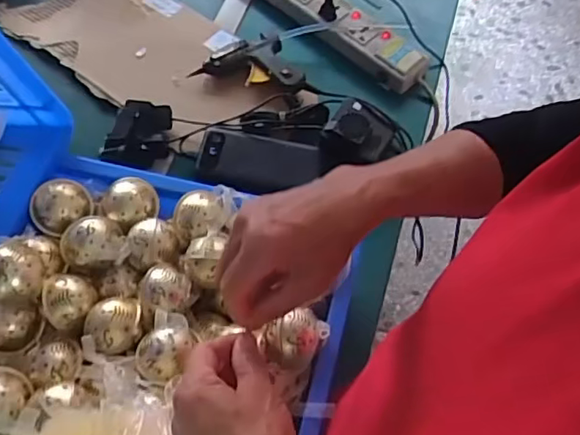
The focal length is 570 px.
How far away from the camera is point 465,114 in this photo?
161.1 cm

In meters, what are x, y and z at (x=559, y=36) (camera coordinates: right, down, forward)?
(0.784, -0.527, 1.663)

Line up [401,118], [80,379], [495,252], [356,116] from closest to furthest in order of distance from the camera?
[495,252] < [80,379] < [356,116] < [401,118]

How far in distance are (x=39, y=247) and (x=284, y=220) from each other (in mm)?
334

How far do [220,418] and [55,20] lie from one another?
0.72 m

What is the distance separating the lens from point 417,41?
77.6 centimetres

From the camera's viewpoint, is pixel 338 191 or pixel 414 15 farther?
pixel 414 15

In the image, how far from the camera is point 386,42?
772 millimetres

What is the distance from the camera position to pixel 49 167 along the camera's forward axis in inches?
24.88

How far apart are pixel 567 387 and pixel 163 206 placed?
0.48 metres

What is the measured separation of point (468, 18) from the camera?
171.5cm

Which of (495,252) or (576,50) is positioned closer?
(495,252)

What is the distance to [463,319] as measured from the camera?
32.3cm

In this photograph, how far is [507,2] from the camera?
5.710ft

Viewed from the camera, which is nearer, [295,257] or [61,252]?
[295,257]

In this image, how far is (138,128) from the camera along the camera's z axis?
2.301ft

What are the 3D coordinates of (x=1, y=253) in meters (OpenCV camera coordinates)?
(-0.261, 0.033, 0.517)

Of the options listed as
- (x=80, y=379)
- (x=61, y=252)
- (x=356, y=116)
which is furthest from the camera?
(x=356, y=116)

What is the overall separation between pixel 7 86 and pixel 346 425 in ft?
1.55

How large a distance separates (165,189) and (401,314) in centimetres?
88.0

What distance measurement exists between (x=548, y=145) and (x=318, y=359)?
0.27 metres

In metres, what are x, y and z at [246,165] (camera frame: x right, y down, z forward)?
(-0.053, -0.063, 0.702)

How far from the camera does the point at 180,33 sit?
826 mm
